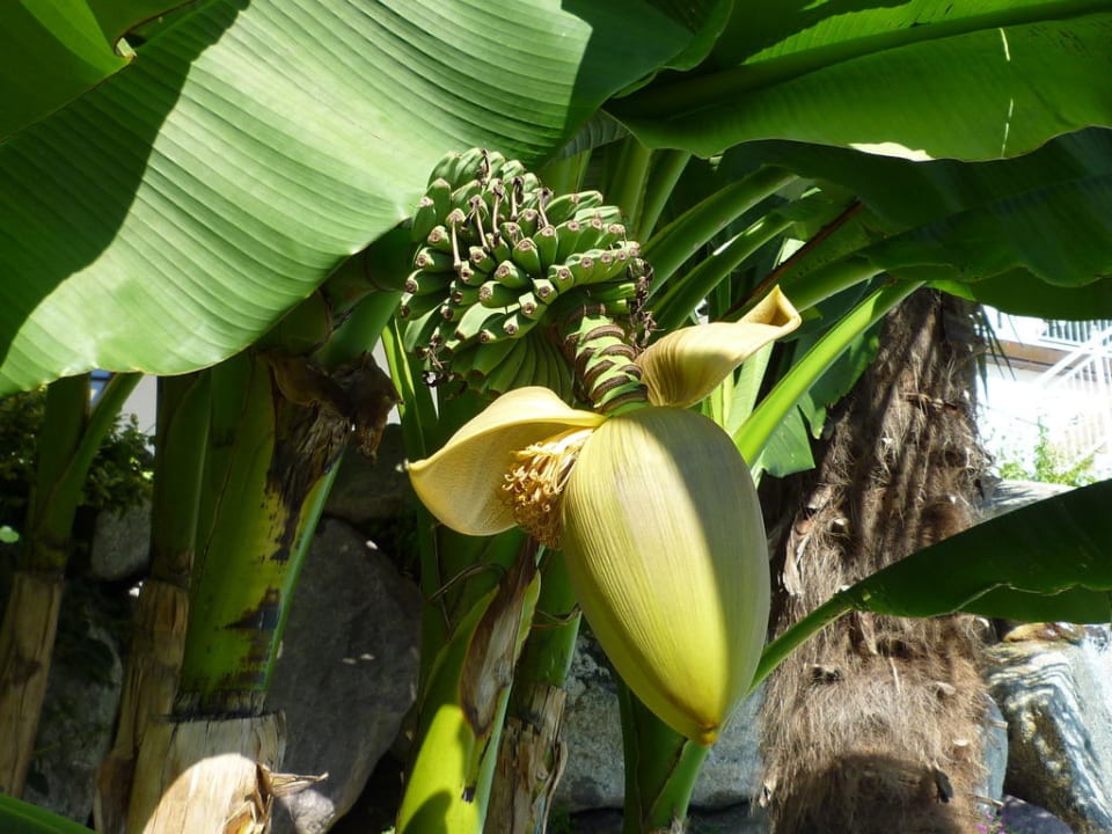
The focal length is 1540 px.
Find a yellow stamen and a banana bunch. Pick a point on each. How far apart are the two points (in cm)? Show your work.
Yellow stamen: pixel (542, 483), depth ≈ 110.4 cm
Banana bunch: pixel (510, 273), depth ≈ 113.0 cm
Difference across the image ≈ 15.5 cm
Depth difference = 113.0 − 110.4 = 2.6 cm
Distance = √(difference across the image² + depth difference²) = √(15.5² + 2.6²) = 15.7 cm
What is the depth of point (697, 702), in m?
1.040
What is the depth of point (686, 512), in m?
1.048
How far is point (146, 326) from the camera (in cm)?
126.6
